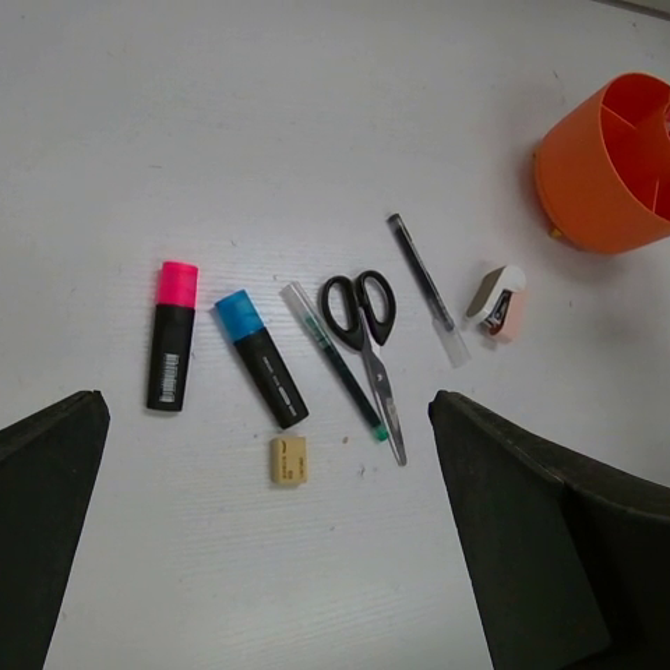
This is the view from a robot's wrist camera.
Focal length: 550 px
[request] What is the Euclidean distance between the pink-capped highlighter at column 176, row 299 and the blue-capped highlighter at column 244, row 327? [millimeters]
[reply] Best guess: 51 millimeters.
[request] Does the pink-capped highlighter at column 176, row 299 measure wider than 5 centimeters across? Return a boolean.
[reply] false
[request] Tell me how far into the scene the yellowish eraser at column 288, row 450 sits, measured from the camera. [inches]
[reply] It's roughly 15.2 inches from the lens.
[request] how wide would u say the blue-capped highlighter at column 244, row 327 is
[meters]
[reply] The blue-capped highlighter at column 244, row 327: about 0.025 meters.
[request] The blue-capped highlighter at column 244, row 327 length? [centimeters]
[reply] Looks like 10.3 centimeters.
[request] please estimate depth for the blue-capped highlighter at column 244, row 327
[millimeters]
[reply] Close to 390 millimeters.
